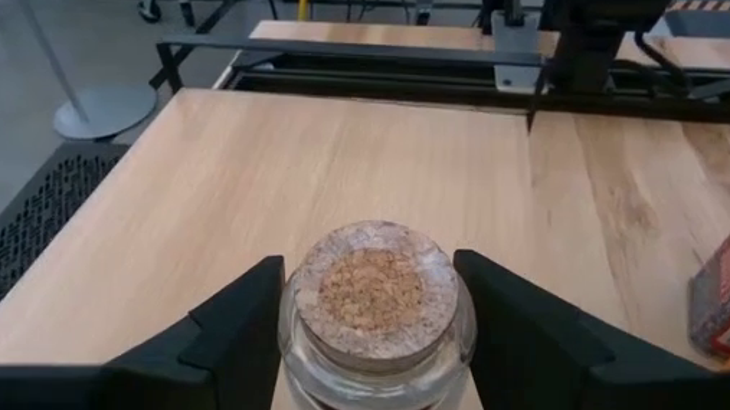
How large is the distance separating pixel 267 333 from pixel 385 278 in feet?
0.075

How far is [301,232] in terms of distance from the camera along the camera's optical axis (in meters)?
0.189

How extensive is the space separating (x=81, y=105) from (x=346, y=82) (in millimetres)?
1668

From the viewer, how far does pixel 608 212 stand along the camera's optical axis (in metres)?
0.396

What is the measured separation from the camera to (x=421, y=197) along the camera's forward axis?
0.665 ft

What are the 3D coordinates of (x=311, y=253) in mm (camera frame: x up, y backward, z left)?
(-9, -88, 10)

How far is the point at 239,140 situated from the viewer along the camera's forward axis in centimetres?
23.2

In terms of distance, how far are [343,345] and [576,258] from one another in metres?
0.330

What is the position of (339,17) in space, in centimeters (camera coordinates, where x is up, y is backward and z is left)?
(93.8, -230.7, 13.3)

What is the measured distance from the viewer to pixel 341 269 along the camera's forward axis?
0.280 feet

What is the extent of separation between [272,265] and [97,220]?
0.140 m

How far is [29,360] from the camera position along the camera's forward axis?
0.150 metres

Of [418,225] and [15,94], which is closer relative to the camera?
[418,225]

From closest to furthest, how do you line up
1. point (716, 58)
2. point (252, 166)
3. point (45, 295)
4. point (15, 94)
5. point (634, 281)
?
point (45, 295), point (252, 166), point (634, 281), point (716, 58), point (15, 94)

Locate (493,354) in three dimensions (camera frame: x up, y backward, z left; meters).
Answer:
(-0.027, -0.086, -0.023)

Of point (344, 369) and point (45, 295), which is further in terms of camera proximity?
point (45, 295)

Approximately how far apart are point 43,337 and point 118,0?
2936mm

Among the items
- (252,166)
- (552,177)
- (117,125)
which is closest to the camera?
(252,166)

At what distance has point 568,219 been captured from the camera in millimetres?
391

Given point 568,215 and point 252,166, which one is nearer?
point 252,166

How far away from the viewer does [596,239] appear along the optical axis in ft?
1.236

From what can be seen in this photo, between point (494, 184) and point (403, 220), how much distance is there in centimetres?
4.6

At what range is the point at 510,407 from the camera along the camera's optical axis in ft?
0.263
